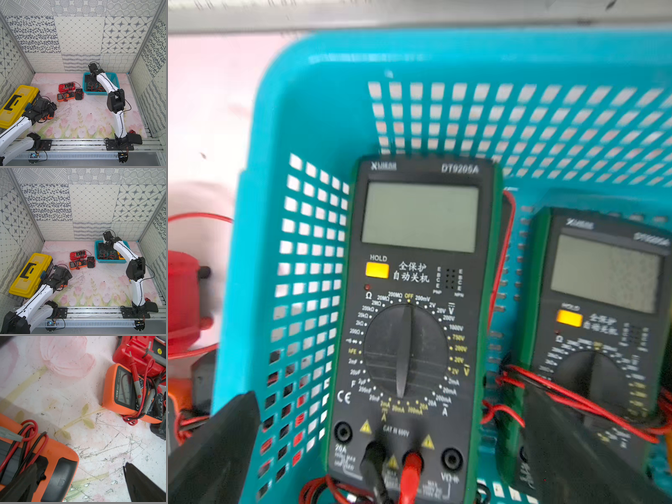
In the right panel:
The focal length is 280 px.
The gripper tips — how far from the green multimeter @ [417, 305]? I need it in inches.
2.4 inches
